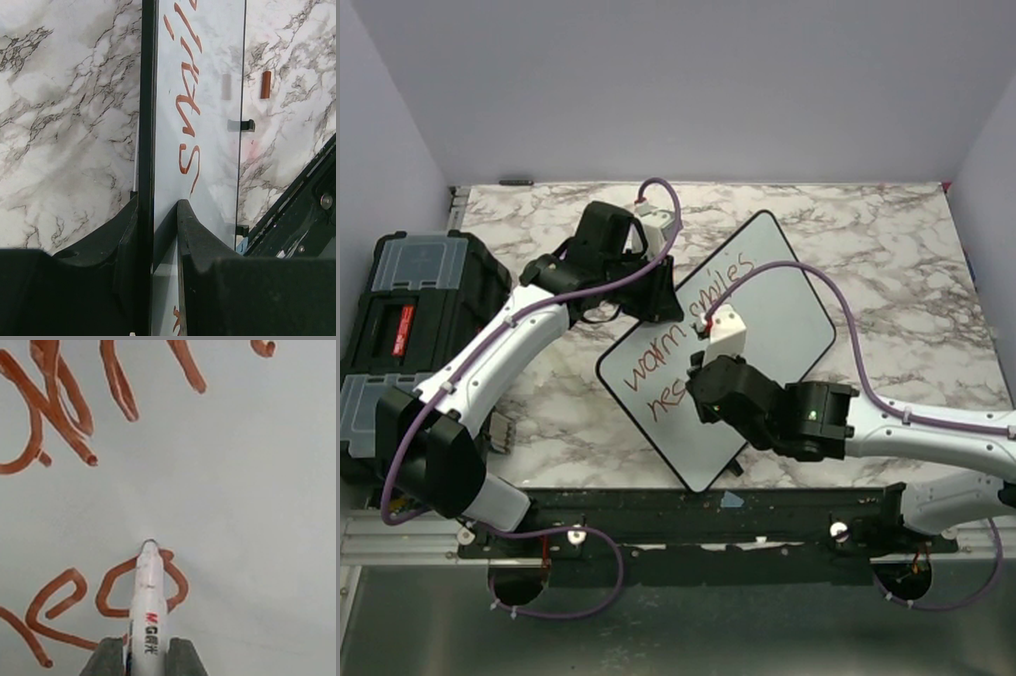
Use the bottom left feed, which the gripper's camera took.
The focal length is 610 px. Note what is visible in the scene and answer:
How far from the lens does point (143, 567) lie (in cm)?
16.6

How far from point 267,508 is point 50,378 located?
0.069 metres

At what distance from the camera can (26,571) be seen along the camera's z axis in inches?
6.78

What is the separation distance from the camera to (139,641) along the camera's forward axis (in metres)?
0.136

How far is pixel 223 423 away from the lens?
6.37 inches

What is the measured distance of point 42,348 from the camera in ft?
0.481

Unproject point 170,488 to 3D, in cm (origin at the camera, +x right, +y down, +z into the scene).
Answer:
(0.1, -0.5, 16.8)

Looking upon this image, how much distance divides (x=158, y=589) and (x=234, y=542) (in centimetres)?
3.1

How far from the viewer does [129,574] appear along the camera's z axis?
0.178m

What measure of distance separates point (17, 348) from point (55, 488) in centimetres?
3.6

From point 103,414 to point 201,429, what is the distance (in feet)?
0.084

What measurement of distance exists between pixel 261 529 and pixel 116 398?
5.7cm

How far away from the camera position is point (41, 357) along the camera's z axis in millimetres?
147

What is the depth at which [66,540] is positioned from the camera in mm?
170

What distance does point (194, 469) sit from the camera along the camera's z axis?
0.545 ft

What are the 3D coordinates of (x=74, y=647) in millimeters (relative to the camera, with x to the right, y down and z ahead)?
(-29, 43, 187)

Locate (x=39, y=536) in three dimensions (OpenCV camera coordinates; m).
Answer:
(-0.035, 0.008, 0.168)

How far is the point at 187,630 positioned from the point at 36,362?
0.092 m
